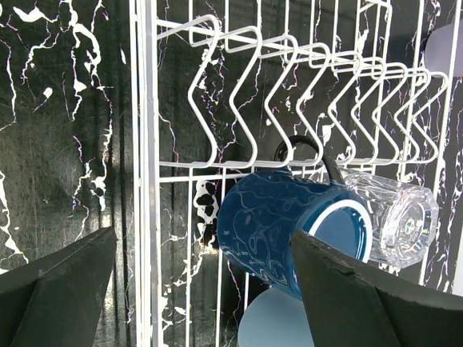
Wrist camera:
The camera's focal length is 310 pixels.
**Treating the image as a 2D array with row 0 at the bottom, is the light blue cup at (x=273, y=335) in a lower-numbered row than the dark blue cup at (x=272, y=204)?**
yes

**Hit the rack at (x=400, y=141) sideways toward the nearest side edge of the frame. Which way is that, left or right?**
right

